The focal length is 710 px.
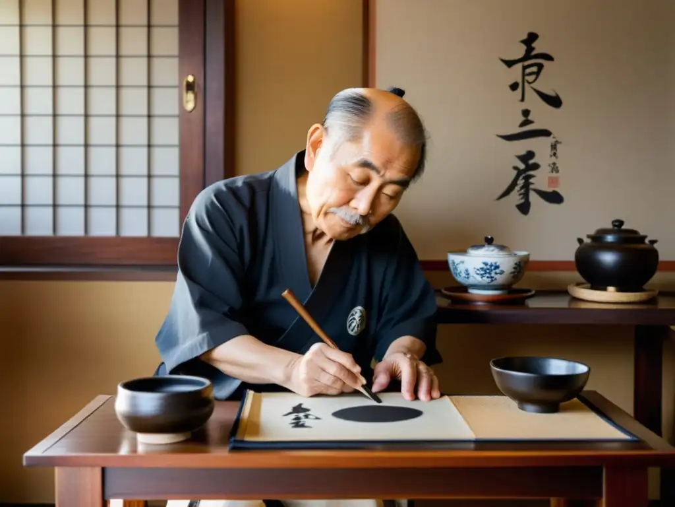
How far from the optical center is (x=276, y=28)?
3.11 meters

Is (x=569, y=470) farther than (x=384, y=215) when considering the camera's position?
No

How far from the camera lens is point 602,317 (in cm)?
241

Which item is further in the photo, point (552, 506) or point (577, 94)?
point (577, 94)

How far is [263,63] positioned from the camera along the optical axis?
312cm

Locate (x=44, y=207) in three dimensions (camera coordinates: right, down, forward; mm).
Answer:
(-1284, -201, 3096)

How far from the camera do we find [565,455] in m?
1.25

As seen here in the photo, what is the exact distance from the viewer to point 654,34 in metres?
2.90

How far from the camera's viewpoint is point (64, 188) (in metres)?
3.08

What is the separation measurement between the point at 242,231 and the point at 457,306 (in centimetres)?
85

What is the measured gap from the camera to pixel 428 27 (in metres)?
2.90

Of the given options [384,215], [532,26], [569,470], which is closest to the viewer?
[569,470]

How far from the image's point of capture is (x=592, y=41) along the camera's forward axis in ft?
9.52

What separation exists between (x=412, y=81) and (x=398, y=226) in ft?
2.70

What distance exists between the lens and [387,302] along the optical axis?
2.24m

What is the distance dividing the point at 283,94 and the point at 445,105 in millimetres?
722

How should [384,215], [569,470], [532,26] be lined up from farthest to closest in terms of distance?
[532,26] > [384,215] > [569,470]

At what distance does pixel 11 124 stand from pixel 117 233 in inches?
25.5

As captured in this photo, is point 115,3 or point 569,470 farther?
point 115,3

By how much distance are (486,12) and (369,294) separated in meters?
1.40

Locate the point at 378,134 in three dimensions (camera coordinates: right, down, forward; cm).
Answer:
(10, -30, 180)

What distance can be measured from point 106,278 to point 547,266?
1826 millimetres

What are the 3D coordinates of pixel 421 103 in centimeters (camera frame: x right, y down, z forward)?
(35, -62, 291)
